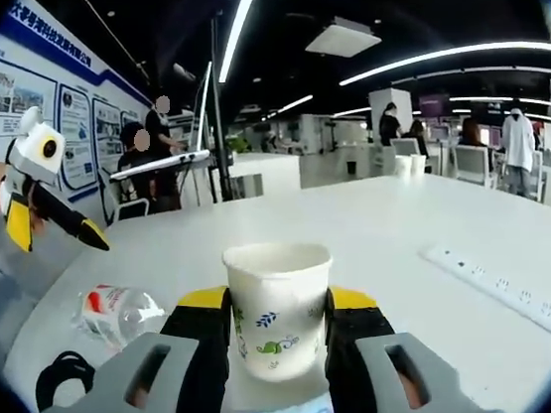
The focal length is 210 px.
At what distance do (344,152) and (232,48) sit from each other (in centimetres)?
336.3

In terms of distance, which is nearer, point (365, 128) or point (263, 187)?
point (263, 187)

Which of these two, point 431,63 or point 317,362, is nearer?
point 317,362

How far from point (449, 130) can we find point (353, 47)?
1.988m

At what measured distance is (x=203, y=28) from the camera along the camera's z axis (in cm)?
39.7

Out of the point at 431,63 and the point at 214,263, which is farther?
the point at 431,63

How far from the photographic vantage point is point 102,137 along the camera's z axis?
2.013m

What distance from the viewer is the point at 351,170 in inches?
180.05

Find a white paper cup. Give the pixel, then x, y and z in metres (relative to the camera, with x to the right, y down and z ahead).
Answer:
(277, 283), at (0.001, 0.033, 0.086)

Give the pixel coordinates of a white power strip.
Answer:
[493,288]

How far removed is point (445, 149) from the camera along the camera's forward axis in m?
2.371

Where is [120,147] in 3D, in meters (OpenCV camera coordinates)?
(-2.526, -0.930, 2.629)

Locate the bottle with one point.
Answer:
[111,313]

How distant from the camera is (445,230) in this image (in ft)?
0.899

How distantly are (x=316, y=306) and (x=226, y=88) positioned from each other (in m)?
5.497

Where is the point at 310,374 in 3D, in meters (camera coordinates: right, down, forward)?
(0.025, 0.122, 0.113)

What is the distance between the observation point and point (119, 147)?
2.594 metres

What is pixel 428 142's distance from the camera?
2.530 m

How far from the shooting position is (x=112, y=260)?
0.281 metres

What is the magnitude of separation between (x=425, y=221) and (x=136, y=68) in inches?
186.76
